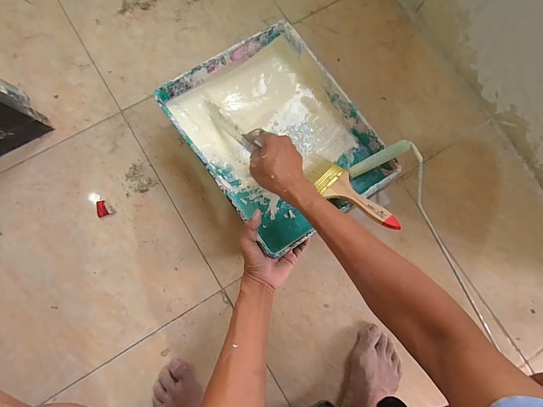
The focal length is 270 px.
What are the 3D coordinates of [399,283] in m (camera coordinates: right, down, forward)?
(0.131, 0.082, 0.275)

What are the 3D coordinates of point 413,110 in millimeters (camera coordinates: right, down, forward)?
(293, -193, 559)

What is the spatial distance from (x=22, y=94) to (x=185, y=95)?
11.94 inches

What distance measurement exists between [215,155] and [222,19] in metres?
0.31

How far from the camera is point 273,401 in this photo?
17.91 inches

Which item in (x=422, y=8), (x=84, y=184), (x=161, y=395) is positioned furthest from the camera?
(x=422, y=8)

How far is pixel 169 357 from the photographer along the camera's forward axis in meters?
0.46

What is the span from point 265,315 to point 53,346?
0.38m

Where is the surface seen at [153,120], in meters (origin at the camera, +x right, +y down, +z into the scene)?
(-0.233, -0.163, 0.527)

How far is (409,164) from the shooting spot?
1.753ft

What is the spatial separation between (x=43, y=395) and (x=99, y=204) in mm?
321

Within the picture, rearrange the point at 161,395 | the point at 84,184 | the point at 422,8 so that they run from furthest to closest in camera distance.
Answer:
the point at 422,8
the point at 84,184
the point at 161,395

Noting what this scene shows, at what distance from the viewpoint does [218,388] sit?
0.28m

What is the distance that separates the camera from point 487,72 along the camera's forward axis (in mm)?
514

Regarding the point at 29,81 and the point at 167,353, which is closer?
the point at 167,353

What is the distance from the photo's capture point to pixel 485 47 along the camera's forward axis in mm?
493

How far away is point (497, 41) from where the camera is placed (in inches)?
18.55

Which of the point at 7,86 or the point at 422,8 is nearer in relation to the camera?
the point at 7,86

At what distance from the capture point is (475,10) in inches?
18.87

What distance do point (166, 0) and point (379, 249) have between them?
64.4cm

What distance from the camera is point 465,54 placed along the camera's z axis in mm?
528

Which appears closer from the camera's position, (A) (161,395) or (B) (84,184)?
(A) (161,395)

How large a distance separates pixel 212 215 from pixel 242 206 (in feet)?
0.28
